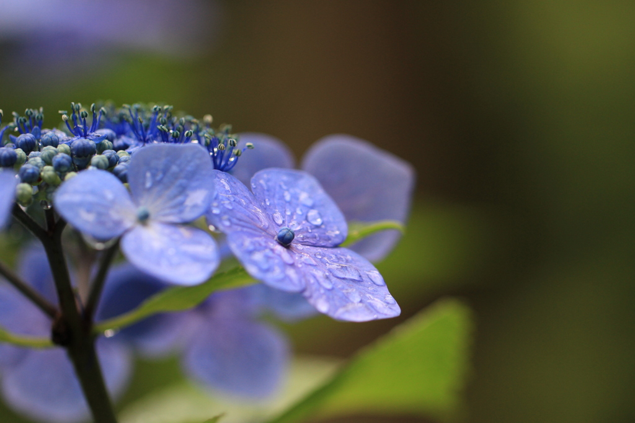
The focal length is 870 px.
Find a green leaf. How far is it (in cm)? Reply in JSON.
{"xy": [401, 370], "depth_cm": 18.3}
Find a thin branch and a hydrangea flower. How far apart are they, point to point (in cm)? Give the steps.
Thin branch: at (99, 282), depth ≈ 13.5 cm
Hydrangea flower: at (298, 242), depth ≈ 12.8 cm
Difference in the image plane ≈ 3.2 cm
Depth difference = 13.5 - 12.8 = 0.7 cm
Total distance = sqrt(difference in the image plane^2 + depth difference^2) = sqrt(3.2^2 + 0.7^2) = 3.3 cm
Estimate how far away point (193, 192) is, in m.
0.12
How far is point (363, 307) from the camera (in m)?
0.12
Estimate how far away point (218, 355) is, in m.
0.19
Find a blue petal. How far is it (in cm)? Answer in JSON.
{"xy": [363, 185], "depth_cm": 16.6}
